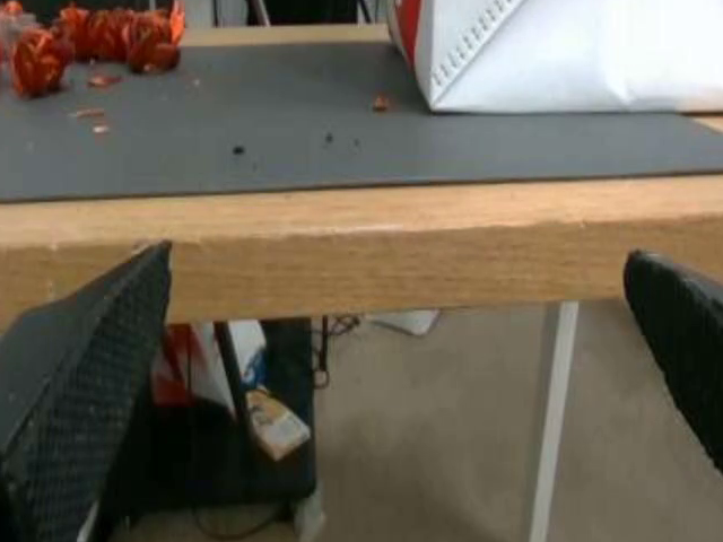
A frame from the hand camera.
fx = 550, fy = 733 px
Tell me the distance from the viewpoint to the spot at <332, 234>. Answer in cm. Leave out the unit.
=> 15.6
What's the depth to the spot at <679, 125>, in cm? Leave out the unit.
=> 24.2
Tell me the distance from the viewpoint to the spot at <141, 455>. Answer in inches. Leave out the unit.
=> 46.9
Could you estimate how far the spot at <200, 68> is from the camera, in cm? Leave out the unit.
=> 41.4
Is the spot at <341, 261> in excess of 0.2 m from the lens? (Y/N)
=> N.
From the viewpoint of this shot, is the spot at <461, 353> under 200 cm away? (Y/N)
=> Y.
